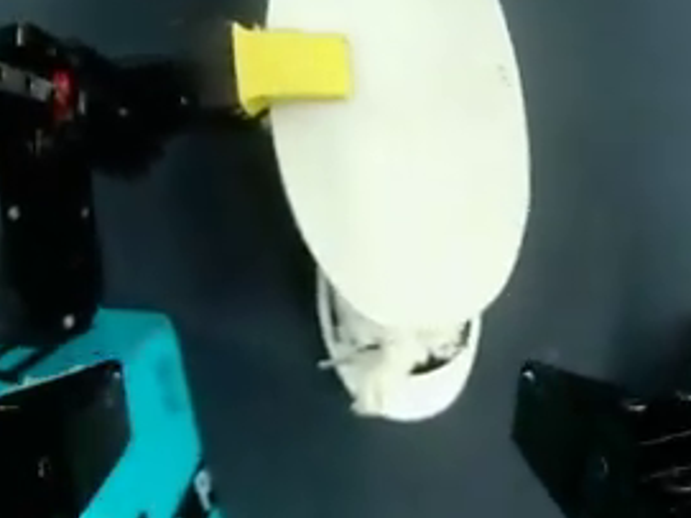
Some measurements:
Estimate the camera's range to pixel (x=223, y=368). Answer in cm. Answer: ~39.0 cm
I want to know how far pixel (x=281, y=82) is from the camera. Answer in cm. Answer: ~15.5 cm
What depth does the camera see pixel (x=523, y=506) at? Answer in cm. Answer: ~39.4 cm
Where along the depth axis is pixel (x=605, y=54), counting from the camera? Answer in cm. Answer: ~29.0 cm
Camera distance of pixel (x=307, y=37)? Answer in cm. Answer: ~15.8 cm
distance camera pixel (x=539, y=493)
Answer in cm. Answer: ~38.9 cm
